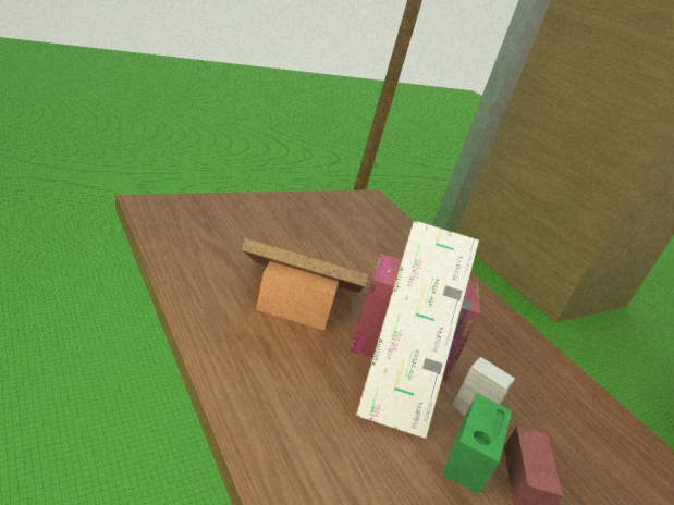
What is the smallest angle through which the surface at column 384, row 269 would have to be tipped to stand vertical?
90°

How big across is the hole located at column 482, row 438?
18 mm

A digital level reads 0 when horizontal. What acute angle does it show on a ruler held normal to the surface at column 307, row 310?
0°

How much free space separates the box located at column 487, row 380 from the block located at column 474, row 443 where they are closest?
12 mm

